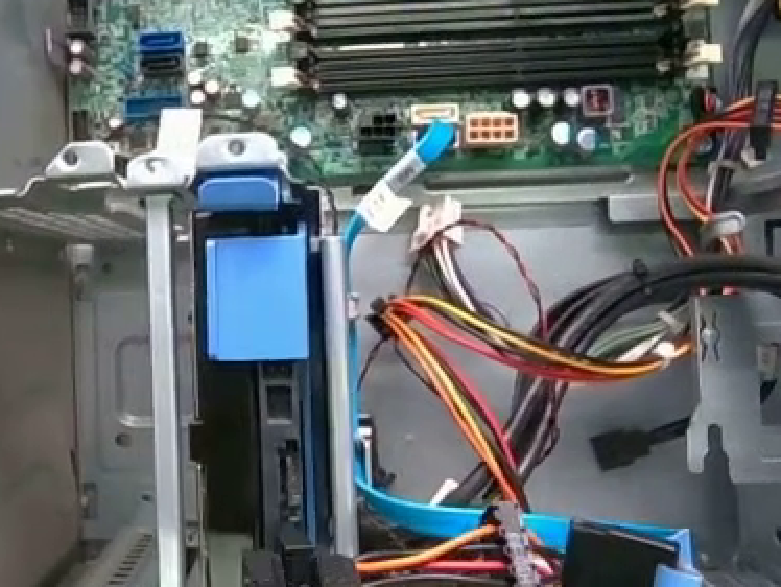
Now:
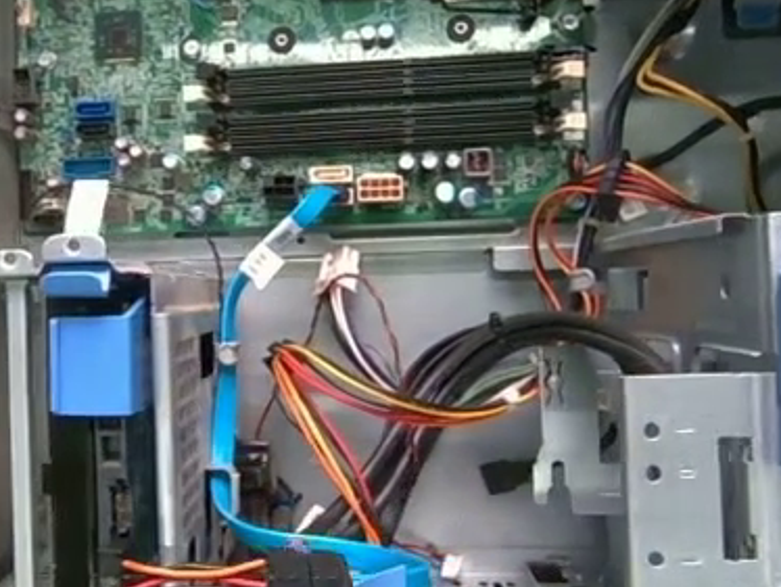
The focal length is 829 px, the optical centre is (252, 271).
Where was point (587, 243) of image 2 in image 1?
[723, 187]
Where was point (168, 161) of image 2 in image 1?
[247, 100]
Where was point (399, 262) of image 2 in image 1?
[503, 214]
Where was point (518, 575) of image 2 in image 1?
hidden
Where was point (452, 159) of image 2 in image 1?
[570, 97]
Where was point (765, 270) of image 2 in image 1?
out of view
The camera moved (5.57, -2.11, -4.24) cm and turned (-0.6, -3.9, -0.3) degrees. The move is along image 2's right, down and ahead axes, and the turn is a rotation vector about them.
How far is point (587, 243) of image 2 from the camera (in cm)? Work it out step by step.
In image 1: (723, 187)
Lens distortion: small
With the camera's turn undone = (723, 187) rotated by (0.6, 3.9, 0.3) degrees = (802, 177)
Parallax in x = 802 - 587 = 215 px
Pixels from centre = 802 - 252 = 550 px
Depth = (focal length * move right - pixels from centre * move ahead) / parallax = (829 * 5.57 - 550 * (-4.24)) / 215 = (4617.53 - (-2332)) / 215 = 6949.53 / 215 = 32.3 cm
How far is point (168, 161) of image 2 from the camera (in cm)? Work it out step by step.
In image 1: (247, 100)
Lens distortion: small
With the camera's turn undone = (247, 100) rotated by (0.6, 3.9, 0.3) degrees = (304, 91)
Parallax in x = 304 - 168 = 136 px
Pixels from centre = 304 - 252 = 52 px
Depth = (focal length * move right - pixels from centre * move ahead) / parallax = (829 * 5.57 - 52 * (-4.24)) / 136 = (4617.53 - (-220.48)) / 136 = 4838.01 / 136 = 35.6 cm
